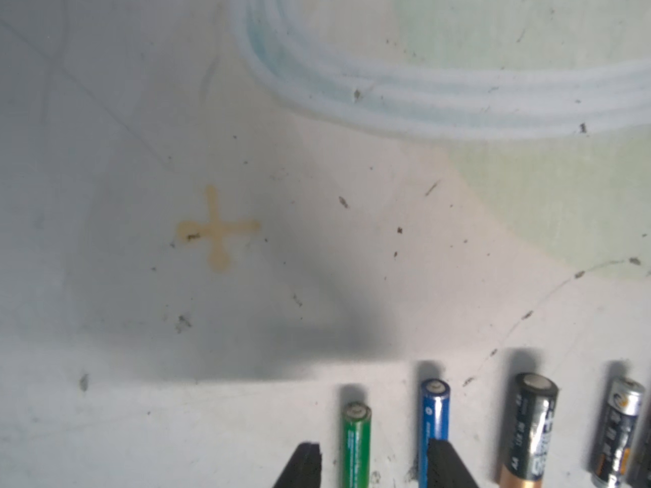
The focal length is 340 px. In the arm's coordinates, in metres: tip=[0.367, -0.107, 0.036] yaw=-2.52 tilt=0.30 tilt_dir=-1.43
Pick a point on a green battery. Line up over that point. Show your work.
Green battery: at (355, 479)
Going straight down, the gripper lands at: (364, 390)
Error right in the image ~ -0.004 m
Error up in the image ~ -0.026 m
Image right, in the arm's axes = (cos(yaw), sin(yaw)) = (cos(-2.52), sin(-2.52)) = (-0.813, -0.582)
Image up, in the arm's axes = (-sin(yaw), cos(yaw)) = (0.582, -0.813)
Move = error right * image right + error up * image up = -0.004 * (-0.813, -0.582) + (-0.026) * (0.582, -0.813) = (-0.012, 0.023) m
Target = tip + move = (0.367, -0.107) + (-0.012, 0.023) = (0.355, -0.084) m
Length of the move = sqrt((-0.012)**2 + 0.023**2) = 0.026 m
Lined up to begin with (within 0.02 m)? 0.026 >= 0.02, so no
